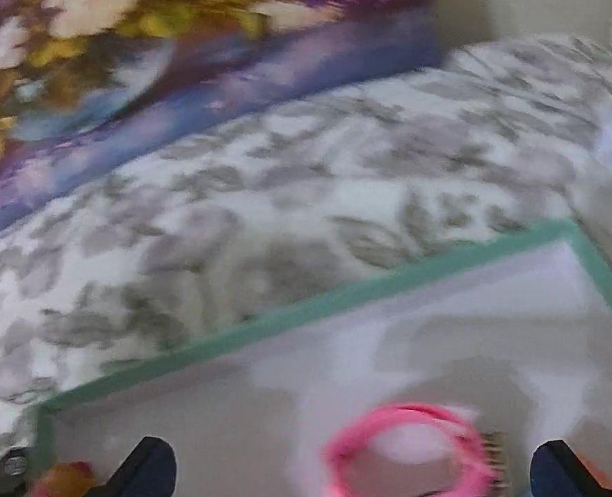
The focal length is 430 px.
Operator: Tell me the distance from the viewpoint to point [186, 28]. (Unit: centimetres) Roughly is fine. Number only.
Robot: 28
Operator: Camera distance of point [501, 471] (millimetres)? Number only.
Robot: 131
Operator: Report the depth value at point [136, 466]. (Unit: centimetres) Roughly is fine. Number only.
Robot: 9
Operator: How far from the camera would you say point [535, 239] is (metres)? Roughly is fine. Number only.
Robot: 0.18
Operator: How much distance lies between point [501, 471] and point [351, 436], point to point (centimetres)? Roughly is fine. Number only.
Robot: 6
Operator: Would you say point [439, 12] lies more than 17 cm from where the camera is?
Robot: yes
